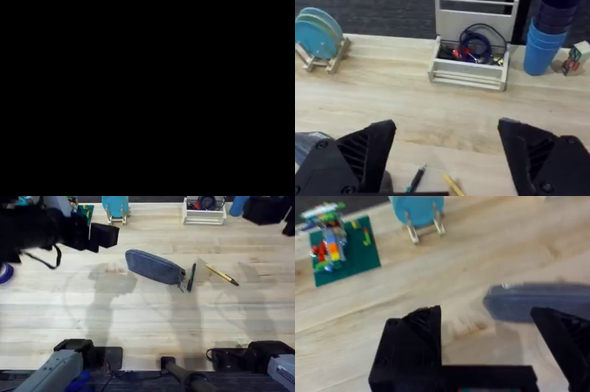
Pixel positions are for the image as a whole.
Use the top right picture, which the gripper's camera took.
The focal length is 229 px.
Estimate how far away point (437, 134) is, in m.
0.505
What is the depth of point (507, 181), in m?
0.444
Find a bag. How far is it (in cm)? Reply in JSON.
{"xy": [305, 143], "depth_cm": 41.6}
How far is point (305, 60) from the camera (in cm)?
60.9
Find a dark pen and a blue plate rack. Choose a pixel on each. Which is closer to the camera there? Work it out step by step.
Dark pen: at (416, 179), depth ≈ 45.1 cm
Blue plate rack: at (317, 34), depth ≈ 56.7 cm
Depths: 45.1 < 56.7
Closer to the camera: dark pen
